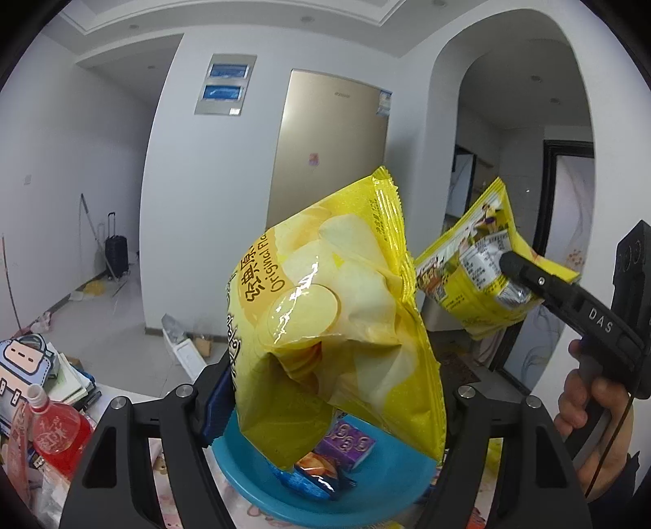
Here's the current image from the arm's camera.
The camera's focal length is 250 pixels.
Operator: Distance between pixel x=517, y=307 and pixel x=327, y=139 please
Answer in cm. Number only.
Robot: 110.8
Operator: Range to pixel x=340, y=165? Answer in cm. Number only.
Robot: 108.5
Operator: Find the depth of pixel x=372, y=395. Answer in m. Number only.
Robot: 0.068
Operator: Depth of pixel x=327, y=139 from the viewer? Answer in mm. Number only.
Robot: 1032
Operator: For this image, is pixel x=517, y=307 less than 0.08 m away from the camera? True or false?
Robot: False
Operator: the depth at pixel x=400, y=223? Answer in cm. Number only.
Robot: 9.5
